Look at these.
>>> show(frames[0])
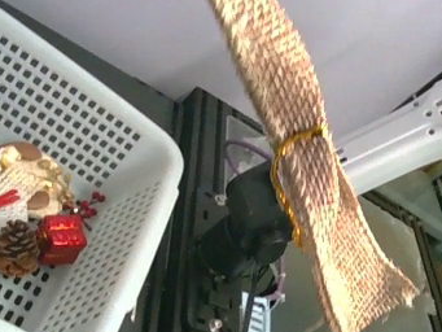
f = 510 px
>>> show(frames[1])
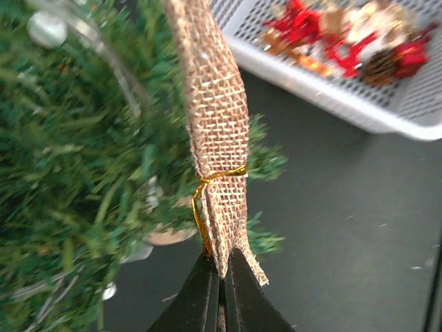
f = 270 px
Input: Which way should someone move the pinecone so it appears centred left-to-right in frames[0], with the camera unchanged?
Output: right
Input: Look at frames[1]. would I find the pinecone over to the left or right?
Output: right
